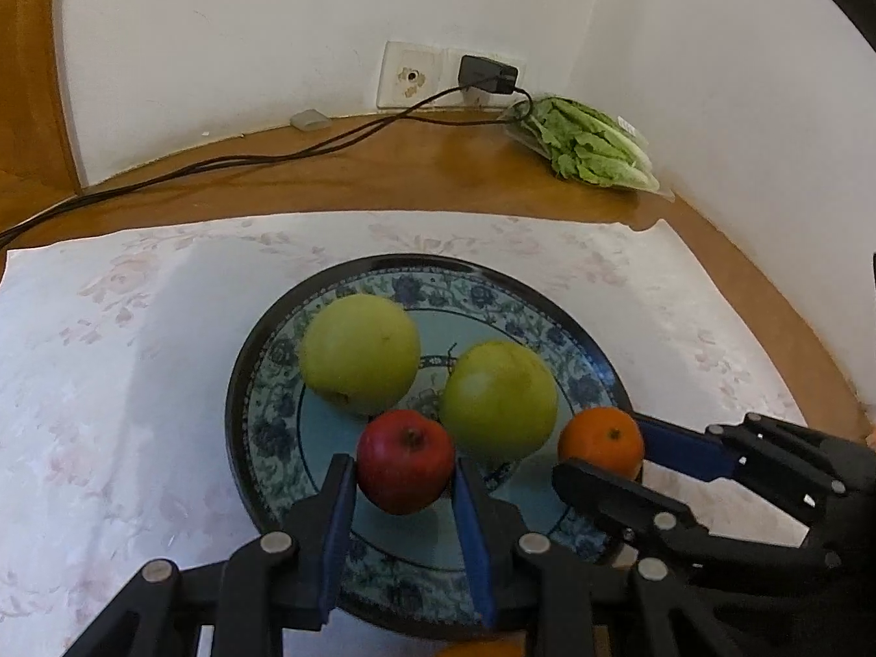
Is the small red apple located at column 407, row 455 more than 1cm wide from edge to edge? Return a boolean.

true

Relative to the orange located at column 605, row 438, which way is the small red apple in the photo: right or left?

left

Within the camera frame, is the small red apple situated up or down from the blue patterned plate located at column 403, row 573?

up

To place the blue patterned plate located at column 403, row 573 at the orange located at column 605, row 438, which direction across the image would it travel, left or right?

right

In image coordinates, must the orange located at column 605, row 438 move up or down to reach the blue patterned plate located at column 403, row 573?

down

